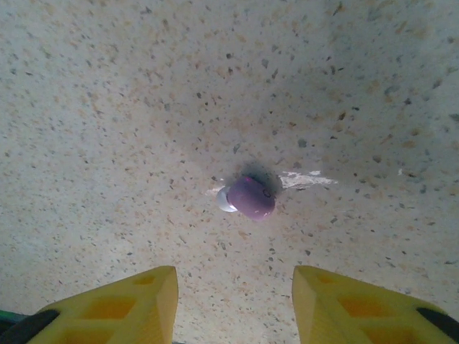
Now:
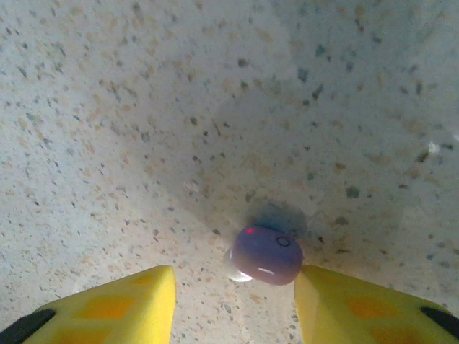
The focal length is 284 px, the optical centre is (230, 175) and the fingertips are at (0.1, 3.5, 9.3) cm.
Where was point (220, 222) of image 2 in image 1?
[216, 170]
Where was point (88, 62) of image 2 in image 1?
[132, 56]
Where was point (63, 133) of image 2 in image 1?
[111, 106]
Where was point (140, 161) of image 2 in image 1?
[162, 125]
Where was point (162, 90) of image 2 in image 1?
[178, 74]
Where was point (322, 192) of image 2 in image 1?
[282, 144]
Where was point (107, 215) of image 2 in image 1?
[137, 169]
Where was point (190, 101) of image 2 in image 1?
[197, 81]
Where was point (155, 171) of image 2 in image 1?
[173, 132]
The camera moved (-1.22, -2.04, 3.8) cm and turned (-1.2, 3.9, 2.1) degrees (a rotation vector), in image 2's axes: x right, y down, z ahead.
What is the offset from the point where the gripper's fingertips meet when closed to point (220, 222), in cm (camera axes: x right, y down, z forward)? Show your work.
Match in image 1: (216, 170)
Lens distortion: small
Without the rotation = (216, 170) rotated by (1.2, -3.9, -2.1) degrees = (196, 165)
Disparity in y = 165 - 222 = -57 px
Pixels from centre = 165 - 175 = -10 px
Depth = (focal length · move down - pixels from centre · move ahead) / disparity = (284 · (-2.04) - (-10) · 3.8) / (-57) = (-579.36 - (-38)) / (-57) = -541.36 / (-57) = 9.5 cm
Right of the camera = (x - centre x) · depth / focal length = (220 - 230) · 9.5 / 284 = -0.3 cm
Down from the camera = (y - centre y) · depth / focal length = (222 - 175) · 9.5 / 284 = 1.6 cm
Offset = (right, down, depth) - fingertips = (-0.3, 1.6, 9.5) - (0.1, 3.5, 9.3) = (-0.4, -1.9, 0.2) cm
Between the fingers? maybe
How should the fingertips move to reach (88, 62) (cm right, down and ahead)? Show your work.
Match in image 1: (132, 56)
Lens distortion: small
Without the rotation = (132, 56) rotated by (1.2, -3.9, -2.1) degrees = (104, 50)
Disparity in x = 104 - 88 = 16 px
Pixels from centre = 104 - 230 = -126 px
Depth = (focal length · move right - pixels from centre · move ahead) / disparity = (284 · (-1.22) - (-126) · 3.8) / 16 = (-346.48 - (-478.8)) / 16 = 132.32 / 16 = 8.3 cm
Right of the camera = (x - centre x) · depth / focal length = (88 - 230) · 8.3 / 284 = -4.2 cm
Down from the camera = (y - centre y) · depth / focal length = (62 - 175) · 8.3 / 284 = -3.3 cm
Offset = (right, down, depth) - fingertips = (-4.2, -3.3, 8.3) - (0.1, 3.5, 9.3) = (-4.3, -6.8, -1.0) cm
Between the fingers? no
